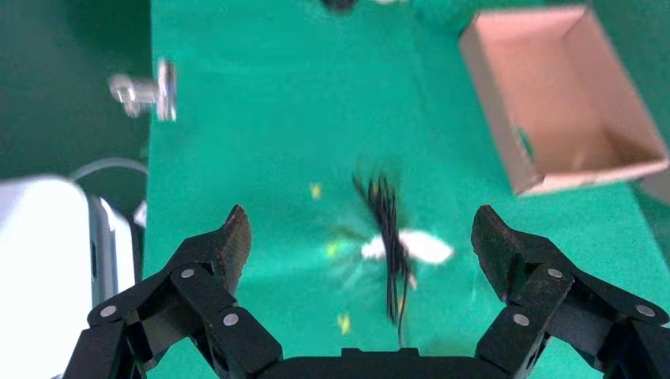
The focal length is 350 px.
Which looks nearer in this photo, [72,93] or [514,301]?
[514,301]

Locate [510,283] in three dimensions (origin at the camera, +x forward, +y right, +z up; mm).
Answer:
(116, 59, -31)

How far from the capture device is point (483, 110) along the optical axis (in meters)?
0.45

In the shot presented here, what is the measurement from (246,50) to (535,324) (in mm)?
442

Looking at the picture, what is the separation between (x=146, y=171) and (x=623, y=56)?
70.2 centimetres

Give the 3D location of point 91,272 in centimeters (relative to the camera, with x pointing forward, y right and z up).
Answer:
(31.2, -22.5, -7.3)

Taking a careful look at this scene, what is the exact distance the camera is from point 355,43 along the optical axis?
0.46 m

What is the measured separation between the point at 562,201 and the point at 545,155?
0.06m

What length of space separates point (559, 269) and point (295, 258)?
10.94 inches

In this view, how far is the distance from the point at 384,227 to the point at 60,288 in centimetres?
31.1

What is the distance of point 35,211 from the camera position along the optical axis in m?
0.33

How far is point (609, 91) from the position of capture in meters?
0.46

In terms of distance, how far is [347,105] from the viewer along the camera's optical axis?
1.392 ft

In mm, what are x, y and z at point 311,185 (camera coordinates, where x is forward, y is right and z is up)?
(381, -28, 8)

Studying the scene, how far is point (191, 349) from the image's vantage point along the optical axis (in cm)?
30.8

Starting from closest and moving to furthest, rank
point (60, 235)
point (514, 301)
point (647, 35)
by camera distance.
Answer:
1. point (514, 301)
2. point (60, 235)
3. point (647, 35)

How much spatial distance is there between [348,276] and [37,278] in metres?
0.28

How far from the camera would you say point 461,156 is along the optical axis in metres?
0.42

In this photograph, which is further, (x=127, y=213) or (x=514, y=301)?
(x=127, y=213)

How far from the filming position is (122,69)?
15.92 inches

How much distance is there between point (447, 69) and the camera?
1.533ft

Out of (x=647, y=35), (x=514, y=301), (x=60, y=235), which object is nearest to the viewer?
(x=514, y=301)
